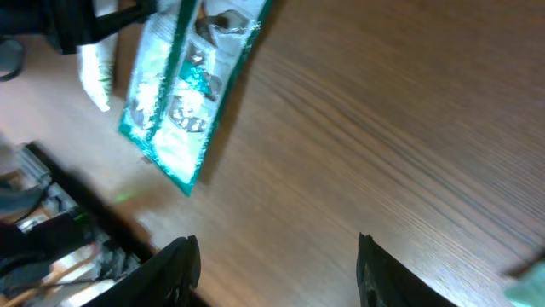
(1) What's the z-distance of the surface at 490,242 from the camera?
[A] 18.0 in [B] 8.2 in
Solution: B
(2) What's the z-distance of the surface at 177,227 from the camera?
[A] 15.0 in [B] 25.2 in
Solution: A
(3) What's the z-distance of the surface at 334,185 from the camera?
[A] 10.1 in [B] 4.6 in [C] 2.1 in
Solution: A
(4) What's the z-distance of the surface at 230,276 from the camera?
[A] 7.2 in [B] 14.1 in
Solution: B
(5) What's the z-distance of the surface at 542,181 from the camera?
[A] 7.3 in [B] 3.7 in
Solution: A
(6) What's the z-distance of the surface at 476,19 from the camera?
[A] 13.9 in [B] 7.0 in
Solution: B
